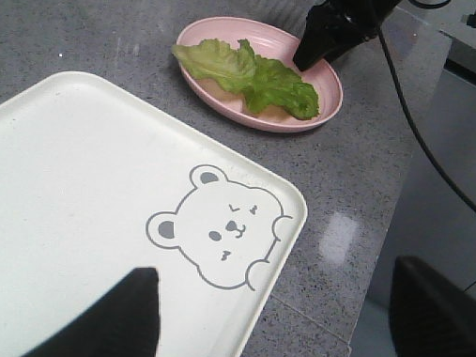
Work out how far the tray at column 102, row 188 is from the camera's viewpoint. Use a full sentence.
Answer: The distance from the camera to the tray at column 102, row 188 is 376 millimetres.
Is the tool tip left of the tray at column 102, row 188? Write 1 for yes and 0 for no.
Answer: 0
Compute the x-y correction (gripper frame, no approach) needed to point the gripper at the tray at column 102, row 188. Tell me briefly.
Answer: Shift 131 millimetres to the left and 75 millimetres down.
